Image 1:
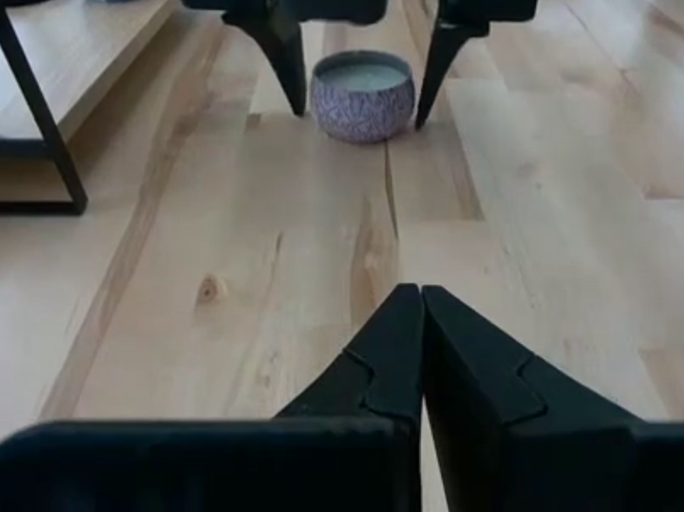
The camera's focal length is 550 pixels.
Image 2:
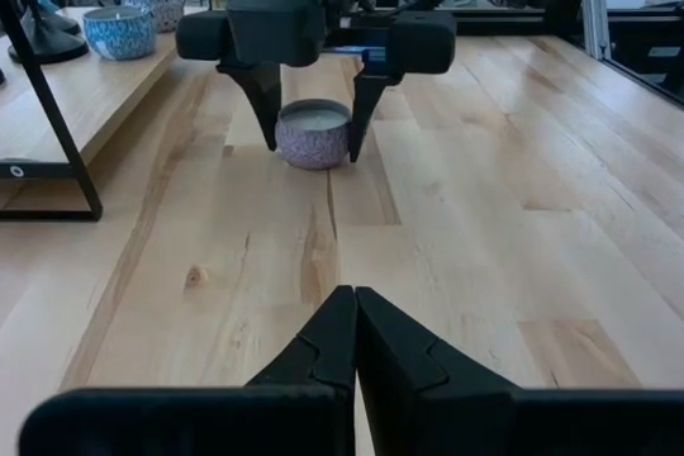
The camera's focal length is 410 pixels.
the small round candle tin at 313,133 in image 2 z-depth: 30 centimetres
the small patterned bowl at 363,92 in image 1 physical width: 6 centimetres
